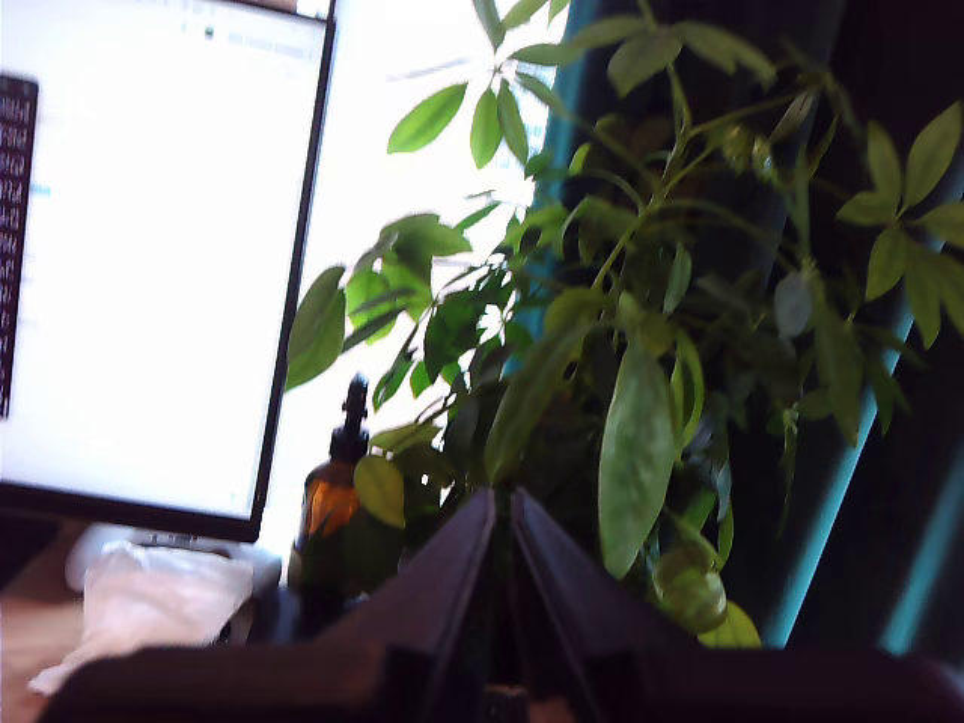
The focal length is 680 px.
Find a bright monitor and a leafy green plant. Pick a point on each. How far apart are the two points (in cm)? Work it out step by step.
Bright monitor: at (151, 255), depth ≈ 40.9 cm
Leafy green plant: at (633, 347), depth ≈ 25.2 cm
Gap across the image ≈ 26.1 cm
Depth gap = 40.9 − 25.2 = 15.7 cm
Distance = √(gap across the image² + depth gap²) = √(26.1² + 15.7²) = 30.5 cm
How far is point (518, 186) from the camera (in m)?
0.56
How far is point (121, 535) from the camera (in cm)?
53.5
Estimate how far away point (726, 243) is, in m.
0.49
